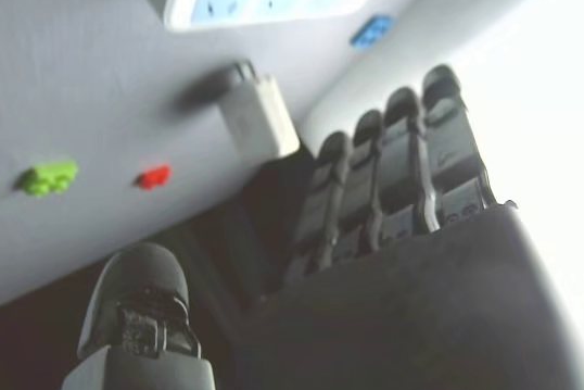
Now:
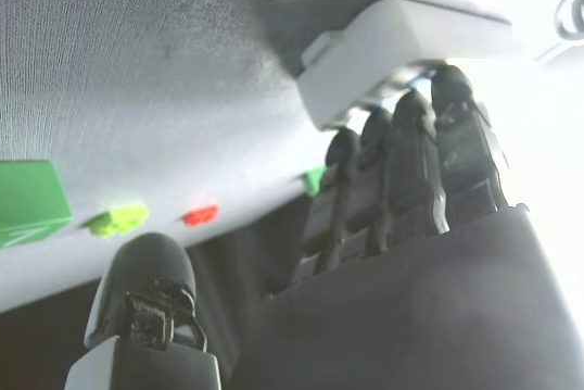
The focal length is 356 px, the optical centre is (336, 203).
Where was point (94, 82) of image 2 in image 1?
out of view
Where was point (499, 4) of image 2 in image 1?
out of view
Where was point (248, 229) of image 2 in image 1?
[231, 207]
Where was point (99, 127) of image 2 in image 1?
out of view
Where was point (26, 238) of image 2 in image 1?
out of view
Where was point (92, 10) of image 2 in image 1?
out of view
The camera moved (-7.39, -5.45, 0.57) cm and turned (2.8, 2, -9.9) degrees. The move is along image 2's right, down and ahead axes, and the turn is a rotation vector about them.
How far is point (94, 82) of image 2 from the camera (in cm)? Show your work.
Same point in image 1: out of view, so can't triangulate
Depth by eye ≈ 12.3 cm
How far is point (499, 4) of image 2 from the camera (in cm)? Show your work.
Same point in image 1: out of view, so can't triangulate
Depth by eye ≈ 20.8 cm
